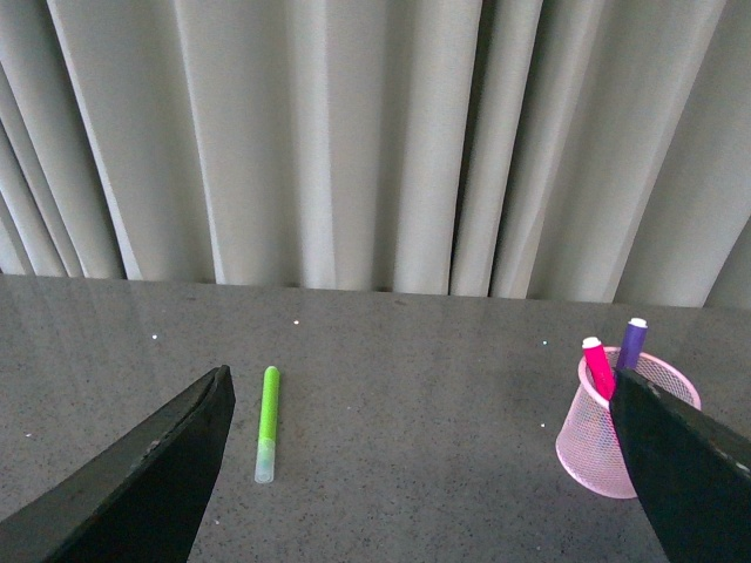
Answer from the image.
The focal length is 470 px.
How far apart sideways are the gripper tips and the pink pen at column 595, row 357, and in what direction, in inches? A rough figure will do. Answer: Right: 7 inches
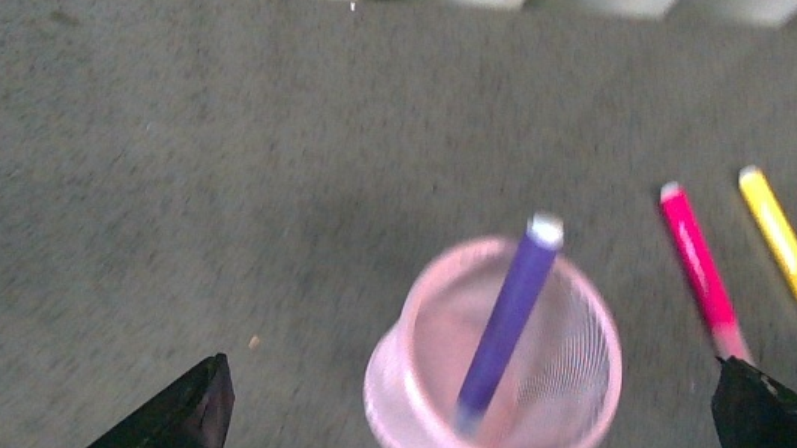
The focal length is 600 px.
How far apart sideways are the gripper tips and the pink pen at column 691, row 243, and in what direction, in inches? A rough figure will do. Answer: Right: 7 inches
